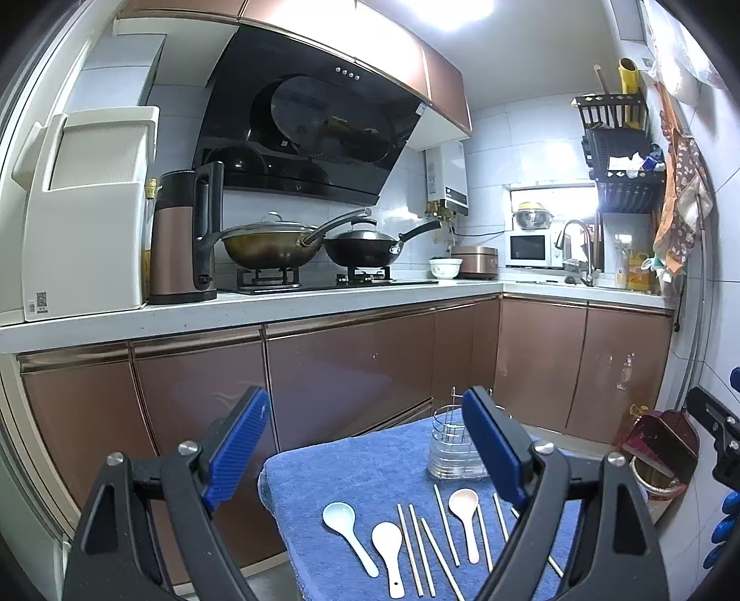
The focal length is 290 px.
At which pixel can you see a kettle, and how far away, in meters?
[184, 236], 0.433 meters

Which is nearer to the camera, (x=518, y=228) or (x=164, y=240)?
(x=164, y=240)

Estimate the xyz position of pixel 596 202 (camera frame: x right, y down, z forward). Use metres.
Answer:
(1.395, -0.663, 1.204)

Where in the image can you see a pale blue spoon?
(347,529)

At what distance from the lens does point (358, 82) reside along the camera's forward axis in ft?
2.671

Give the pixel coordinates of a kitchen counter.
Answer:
[277,303]

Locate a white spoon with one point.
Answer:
(388, 550)

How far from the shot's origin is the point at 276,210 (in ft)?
3.554

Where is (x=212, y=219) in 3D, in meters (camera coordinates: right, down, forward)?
(-0.270, -0.162, 0.427)

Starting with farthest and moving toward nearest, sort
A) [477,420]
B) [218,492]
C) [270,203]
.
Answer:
[270,203] → [477,420] → [218,492]

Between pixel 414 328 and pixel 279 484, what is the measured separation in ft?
1.856

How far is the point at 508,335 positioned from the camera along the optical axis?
1.298 metres

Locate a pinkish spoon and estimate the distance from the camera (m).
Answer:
[465,513], 0.361 m

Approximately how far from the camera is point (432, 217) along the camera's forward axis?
1763 mm

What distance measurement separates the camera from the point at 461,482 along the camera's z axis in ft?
1.494

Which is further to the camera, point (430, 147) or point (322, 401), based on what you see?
point (430, 147)

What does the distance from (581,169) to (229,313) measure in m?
2.063

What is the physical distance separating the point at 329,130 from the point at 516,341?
1241 mm

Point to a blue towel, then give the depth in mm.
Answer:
[370,467], 523 mm

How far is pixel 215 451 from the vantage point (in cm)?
7.6

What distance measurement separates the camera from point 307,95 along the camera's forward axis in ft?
2.373

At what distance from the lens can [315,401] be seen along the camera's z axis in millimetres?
620

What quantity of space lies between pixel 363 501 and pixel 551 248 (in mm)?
1737
